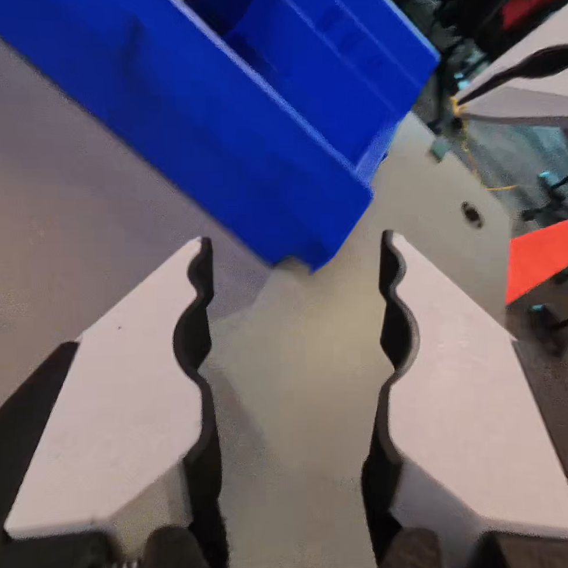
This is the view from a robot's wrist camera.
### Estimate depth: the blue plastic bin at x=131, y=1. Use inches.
8.6

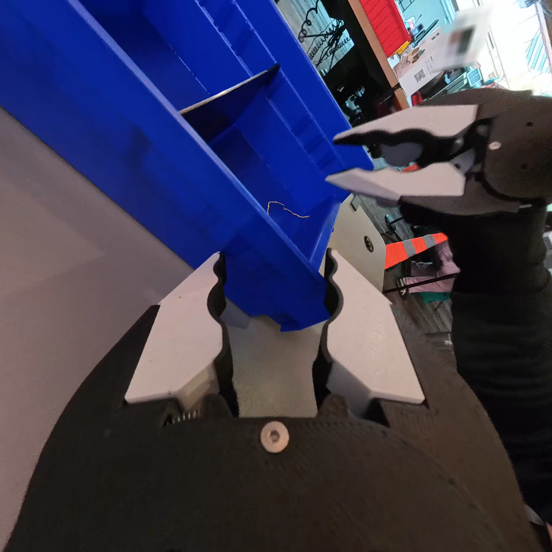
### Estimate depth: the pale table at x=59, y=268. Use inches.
5.2

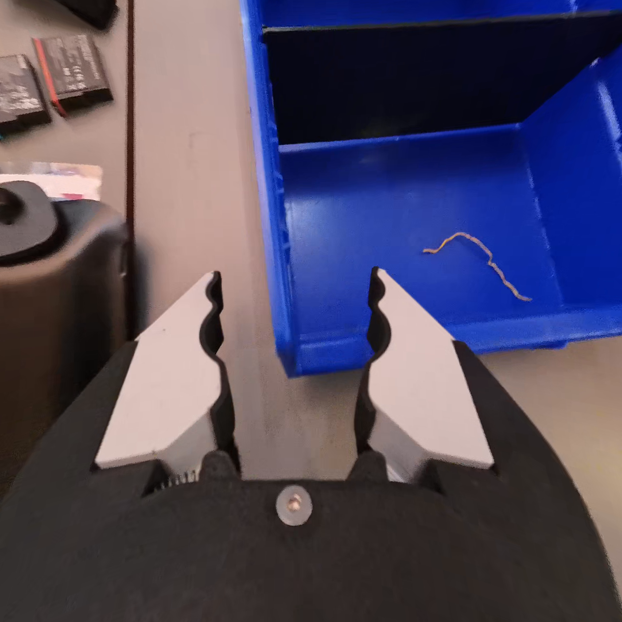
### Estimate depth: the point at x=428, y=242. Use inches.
8.0

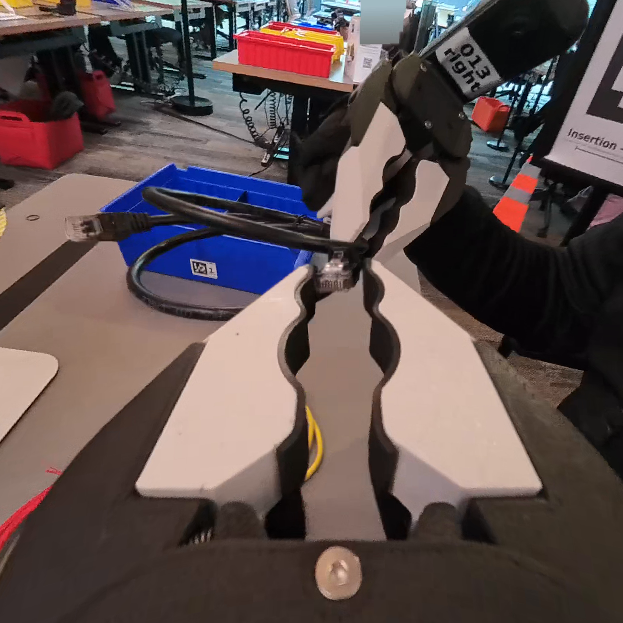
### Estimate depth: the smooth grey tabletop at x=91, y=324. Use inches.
21.5

